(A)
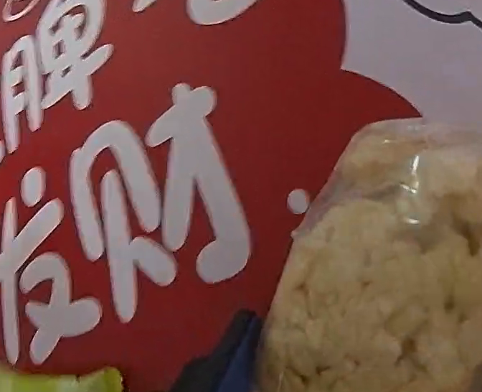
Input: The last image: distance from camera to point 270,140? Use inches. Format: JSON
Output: {"value_in": 5.8}
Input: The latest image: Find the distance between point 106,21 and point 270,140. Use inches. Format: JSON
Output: {"value_in": 4.2}
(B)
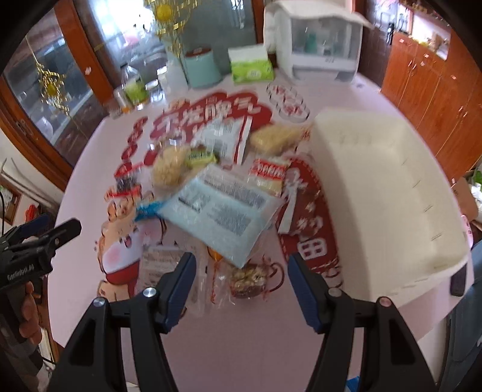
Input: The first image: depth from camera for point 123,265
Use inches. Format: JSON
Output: {"value_in": 6.2}
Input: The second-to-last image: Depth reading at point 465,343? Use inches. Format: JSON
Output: {"value_in": 3.2}
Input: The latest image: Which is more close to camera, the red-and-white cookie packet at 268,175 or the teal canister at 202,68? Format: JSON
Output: {"value": "red-and-white cookie packet"}
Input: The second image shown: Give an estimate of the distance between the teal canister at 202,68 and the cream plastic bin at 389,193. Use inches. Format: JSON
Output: {"value_in": 23.7}
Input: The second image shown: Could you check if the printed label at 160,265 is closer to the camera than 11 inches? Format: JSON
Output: {"value": true}
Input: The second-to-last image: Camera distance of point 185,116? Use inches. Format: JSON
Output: {"value_in": 6.3}
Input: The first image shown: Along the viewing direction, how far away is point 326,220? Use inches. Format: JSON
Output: {"value_in": 4.3}
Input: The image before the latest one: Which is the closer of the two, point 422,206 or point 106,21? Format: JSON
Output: {"value": "point 422,206"}
